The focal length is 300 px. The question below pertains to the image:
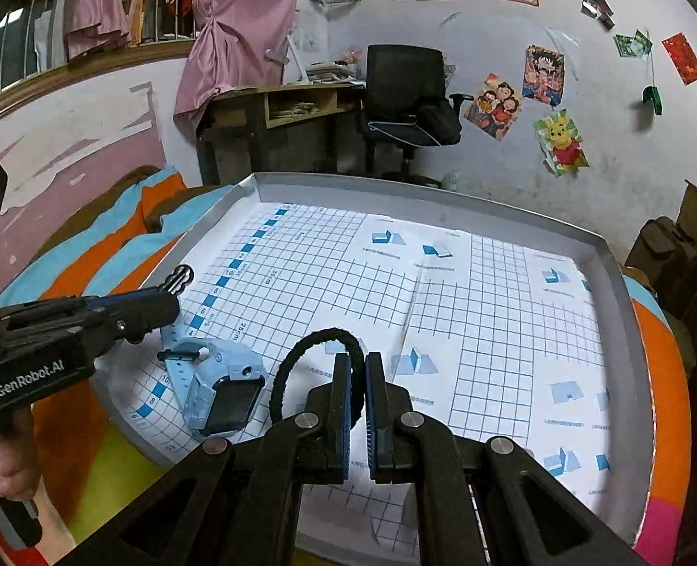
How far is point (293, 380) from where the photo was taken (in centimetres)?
15.3

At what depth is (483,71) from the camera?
125.7cm

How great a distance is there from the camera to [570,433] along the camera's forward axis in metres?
0.118

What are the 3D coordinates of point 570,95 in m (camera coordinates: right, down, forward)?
(1.280, -1.099, 1.070)

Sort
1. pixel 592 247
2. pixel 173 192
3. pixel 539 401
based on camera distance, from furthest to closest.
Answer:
pixel 173 192 > pixel 592 247 > pixel 539 401

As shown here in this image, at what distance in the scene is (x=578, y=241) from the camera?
0.654 ft

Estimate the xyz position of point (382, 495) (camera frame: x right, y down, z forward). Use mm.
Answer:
(16, 103, 116)

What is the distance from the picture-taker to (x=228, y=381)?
0.120 m

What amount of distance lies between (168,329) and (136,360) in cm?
4.1

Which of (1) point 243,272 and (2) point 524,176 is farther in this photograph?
(2) point 524,176

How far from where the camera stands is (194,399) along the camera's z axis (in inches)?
4.39

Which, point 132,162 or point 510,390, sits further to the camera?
point 132,162

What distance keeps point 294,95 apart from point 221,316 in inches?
43.06

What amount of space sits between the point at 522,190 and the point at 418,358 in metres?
1.881

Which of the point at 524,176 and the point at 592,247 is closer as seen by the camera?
the point at 592,247

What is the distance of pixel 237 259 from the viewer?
0.227 m

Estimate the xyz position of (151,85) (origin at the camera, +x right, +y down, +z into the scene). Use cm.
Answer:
(-69.8, -70.3, 68.8)

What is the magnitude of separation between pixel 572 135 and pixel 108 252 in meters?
2.189

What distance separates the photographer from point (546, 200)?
152.2cm

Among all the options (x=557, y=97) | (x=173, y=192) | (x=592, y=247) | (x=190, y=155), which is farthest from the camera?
(x=557, y=97)

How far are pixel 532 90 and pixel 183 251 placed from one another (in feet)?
6.212

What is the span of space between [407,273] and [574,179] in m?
1.885

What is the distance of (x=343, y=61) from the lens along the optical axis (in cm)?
144.0
